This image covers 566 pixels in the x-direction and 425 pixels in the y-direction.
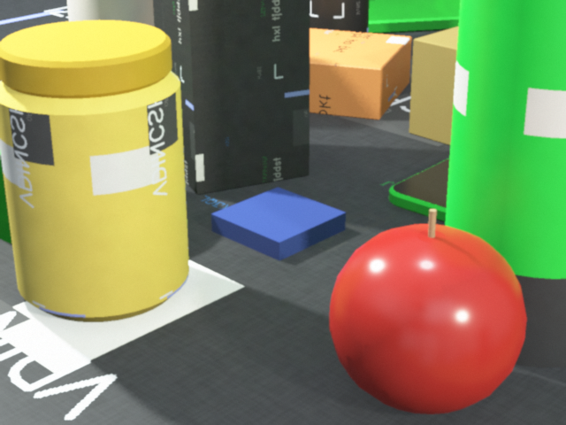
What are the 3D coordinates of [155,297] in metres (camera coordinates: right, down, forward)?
(-0.055, 0.037, 0.437)

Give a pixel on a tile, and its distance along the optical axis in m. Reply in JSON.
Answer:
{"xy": [279, 223], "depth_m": 0.505}

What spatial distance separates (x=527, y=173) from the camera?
0.37 metres

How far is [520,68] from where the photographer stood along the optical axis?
358mm

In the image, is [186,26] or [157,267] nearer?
[157,267]

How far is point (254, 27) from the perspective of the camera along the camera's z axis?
53.9cm

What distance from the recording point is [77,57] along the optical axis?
1.291ft

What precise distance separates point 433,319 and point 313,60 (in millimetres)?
372

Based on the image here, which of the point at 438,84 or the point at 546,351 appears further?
the point at 438,84

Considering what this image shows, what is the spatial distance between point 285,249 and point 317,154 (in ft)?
0.47

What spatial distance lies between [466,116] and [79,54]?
15.3 centimetres

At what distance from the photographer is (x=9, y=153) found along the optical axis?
0.41m

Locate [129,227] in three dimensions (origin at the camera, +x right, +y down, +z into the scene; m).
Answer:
(-0.063, 0.006, 0.417)

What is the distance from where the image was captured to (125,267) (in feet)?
1.39

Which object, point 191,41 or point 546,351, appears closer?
point 546,351

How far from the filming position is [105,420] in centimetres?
37.2

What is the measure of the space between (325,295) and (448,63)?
0.22 m

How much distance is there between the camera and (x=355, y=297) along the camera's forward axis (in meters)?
0.35
